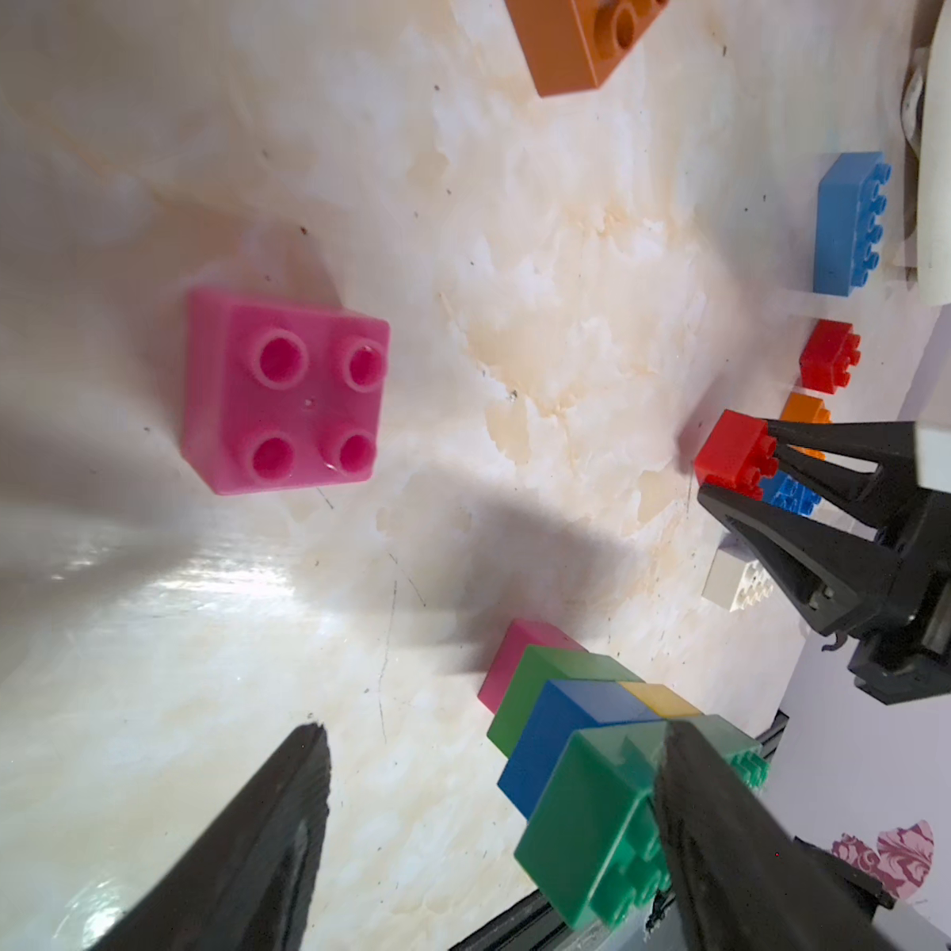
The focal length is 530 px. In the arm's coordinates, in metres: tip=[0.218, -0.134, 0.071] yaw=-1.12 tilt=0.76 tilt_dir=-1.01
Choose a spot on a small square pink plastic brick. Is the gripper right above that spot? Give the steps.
Small square pink plastic brick: pixel (284, 368)
Going straight down, the gripper lands at: (323, 597)
Error right in the image ≈ -0.011 m
Error up in the image ≈ 0.062 m
Image right, in the arm's axes = (cos(yaw), sin(yaw)) = (cos(-1.12), sin(-1.12)) = (0.436, -0.900)
Image up, in the arm's axes = (-sin(yaw), cos(yaw)) = (0.900, 0.436)
Move = error right × image right + error up × image up = -0.011 × (0.436, -0.900) + 0.062 × (0.900, 0.436) = (0.051, 0.037) m
New position = tip + move = (0.218, -0.134) + (0.051, 0.037) = (0.269, -0.097) m
Distance to move = √(0.051² + 0.037²) = 0.063 m
Lined up (within 0.02 m)? 0.063 ≥ 0.02, so no
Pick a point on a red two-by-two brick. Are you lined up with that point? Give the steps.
Red two-by-two brick: pixel (733, 464)
Going straight down, the gripper lands at: (323, 597)
Error right in the image ≈ 0.179 m
Error up in the image ≈ -0.009 m, after correcting for the viewing angle (in raw pixels, the point is above the landing spot)
Image right, in the arm's axes = (cos(yaw), sin(yaw)) = (cos(-1.12), sin(-1.12)) = (0.436, -0.900)
Image up, in the arm's axes = (-sin(yaw), cos(yaw)) = (0.900, 0.436)
Move = error right × image right + error up × image up = 0.179 × (0.436, -0.900) + (-0.009) × (0.900, 0.436) = (0.070, -0.165) m
New position = tip + move = (0.218, -0.134) + (0.070, -0.165) = (0.288, -0.299) m
Distance to move = √(0.070² + (-0.165)²) = 0.179 m
Lined up (within 0.02 m)? 0.179 ≥ 0.02, so no
